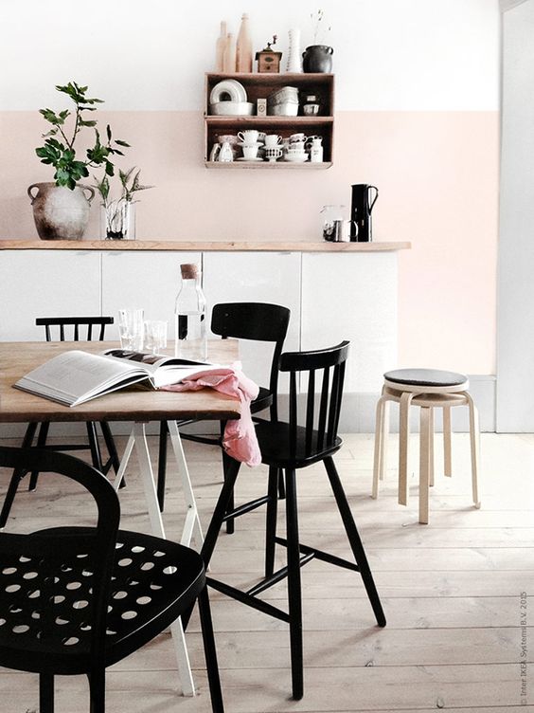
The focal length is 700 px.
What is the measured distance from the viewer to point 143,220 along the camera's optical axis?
4.52 meters

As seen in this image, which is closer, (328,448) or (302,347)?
(328,448)

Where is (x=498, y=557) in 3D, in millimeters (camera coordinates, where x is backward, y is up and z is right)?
(-2578, -737, 848)

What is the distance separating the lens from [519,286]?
4469 mm

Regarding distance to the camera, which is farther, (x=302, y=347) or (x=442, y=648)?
(x=302, y=347)

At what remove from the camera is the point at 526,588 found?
2.33 metres

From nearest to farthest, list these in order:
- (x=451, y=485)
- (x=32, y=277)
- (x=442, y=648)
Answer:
(x=442, y=648) → (x=451, y=485) → (x=32, y=277)

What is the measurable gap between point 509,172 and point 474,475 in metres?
2.25

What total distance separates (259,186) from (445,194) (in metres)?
1.20

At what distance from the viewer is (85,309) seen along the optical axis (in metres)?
4.09

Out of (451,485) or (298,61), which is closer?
(451,485)

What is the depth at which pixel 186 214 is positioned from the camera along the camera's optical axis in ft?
14.9

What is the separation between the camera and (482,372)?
466 cm

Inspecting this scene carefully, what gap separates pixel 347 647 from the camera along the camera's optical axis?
1983mm

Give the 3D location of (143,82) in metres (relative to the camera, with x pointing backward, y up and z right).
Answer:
(-4.42, 1.72, -0.78)

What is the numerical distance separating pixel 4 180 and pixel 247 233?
157 cm

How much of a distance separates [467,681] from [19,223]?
148 inches

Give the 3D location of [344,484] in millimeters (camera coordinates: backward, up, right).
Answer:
(-3445, -624, 378)

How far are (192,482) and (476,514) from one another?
1.34m

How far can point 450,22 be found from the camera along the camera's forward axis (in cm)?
444

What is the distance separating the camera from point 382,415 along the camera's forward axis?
3.21m

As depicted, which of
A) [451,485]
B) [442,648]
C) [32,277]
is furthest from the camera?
[32,277]

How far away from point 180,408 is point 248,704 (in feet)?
2.63
